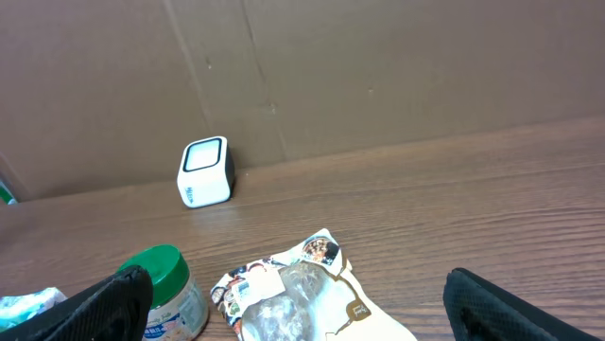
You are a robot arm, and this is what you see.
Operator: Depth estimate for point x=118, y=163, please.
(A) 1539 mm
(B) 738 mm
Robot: B
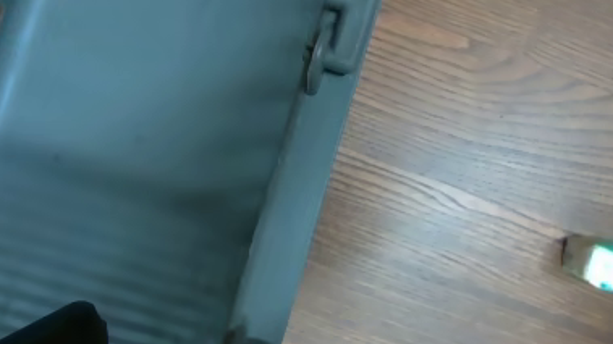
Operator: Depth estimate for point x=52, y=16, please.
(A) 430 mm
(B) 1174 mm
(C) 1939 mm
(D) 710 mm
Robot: A
